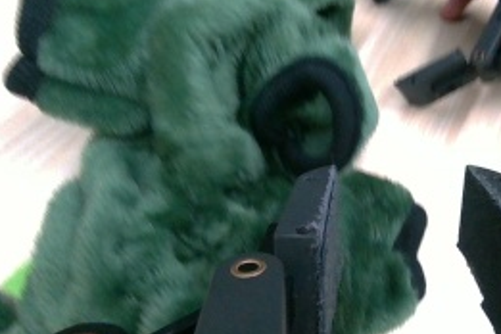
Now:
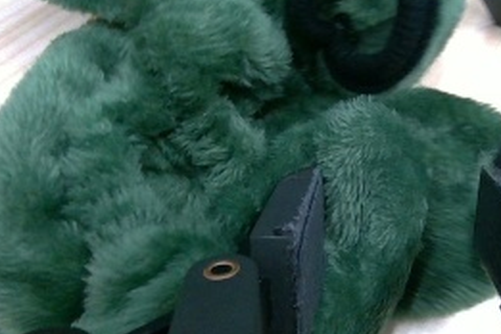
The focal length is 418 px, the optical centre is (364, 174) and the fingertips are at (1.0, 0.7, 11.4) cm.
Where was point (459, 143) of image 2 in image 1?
[378, 212]
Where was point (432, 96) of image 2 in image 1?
[359, 178]
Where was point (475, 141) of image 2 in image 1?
[389, 210]
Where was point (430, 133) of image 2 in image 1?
[359, 204]
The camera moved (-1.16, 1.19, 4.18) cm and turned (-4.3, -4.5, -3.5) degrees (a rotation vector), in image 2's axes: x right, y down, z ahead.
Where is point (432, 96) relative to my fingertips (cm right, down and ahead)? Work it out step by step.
Match in image 1: (359, 178)
Lens distortion: small
Corrected for the turn = (359, 178) rotated by (4.3, 4.5, 3.5) degrees = (393, 147)
Parallax in y = 147 - 96 = 51 px
Pixels from centre = 147 - 174 = -27 px
Depth = (focal length * move down - pixels from centre * move ahead) / parallax = (418 * 1.19 - (-27) * 4.18) / 51 = (497.42 - (-112.86)) / 51 = 610.28 / 51 = 12.0 cm
Right of the camera = (x - centre x) * depth / focal length = (432 - 364) * 12.0 / 418 = 2.0 cm
Down from the camera = (y - centre y) * depth / focal length = (96 - 174) * 12.0 / 418 = -2.2 cm
From the fingertips = (right, down, depth) - fingertips = (2.0, -2.2, 12.0) - (1.0, 0.7, 11.4) = (1.0, -2.9, 0.6) cm
Would closing now pinch that exact spot? no
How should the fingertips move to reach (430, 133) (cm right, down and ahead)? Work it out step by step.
Match in image 1: (359, 204)
Lens distortion: small
Corrected for the turn = (359, 204) rotated by (4.3, 4.5, 3.5) degrees = (391, 173)
Parallax in y = 173 - 133 = 40 px
Pixels from centre = 173 - 174 = -1 px
Depth = (focal length * move down - pixels from centre * move ahead) / parallax = (418 * 1.19 - (-1) * 4.18) / 40 = (497.42 - (-4.18)) / 40 = 501.6 / 40 = 12.5 cm
Right of the camera = (x - centre x) * depth / focal length = (430 - 364) * 12.5 / 418 = 2.0 cm
Down from the camera = (y - centre y) * depth / focal length = (133 - 174) * 12.5 / 418 = -1.2 cm
From the fingertips = (right, down, depth) - fingertips = (2.0, -1.2, 12.5) - (1.0, 0.7, 11.4) = (1.0, -1.9, 1.1) cm
Would closing now pinch that exact spot? no
